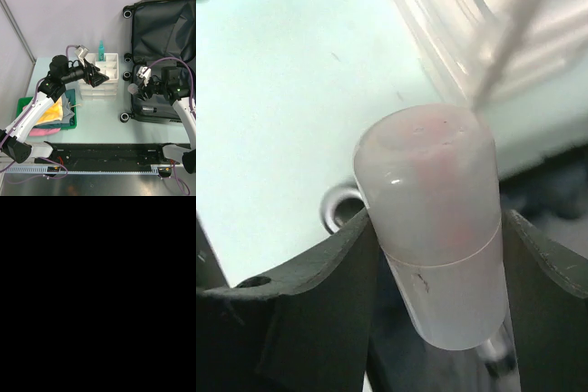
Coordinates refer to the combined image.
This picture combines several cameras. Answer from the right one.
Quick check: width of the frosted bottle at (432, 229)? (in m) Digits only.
0.05
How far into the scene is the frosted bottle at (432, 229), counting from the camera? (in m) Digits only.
0.12
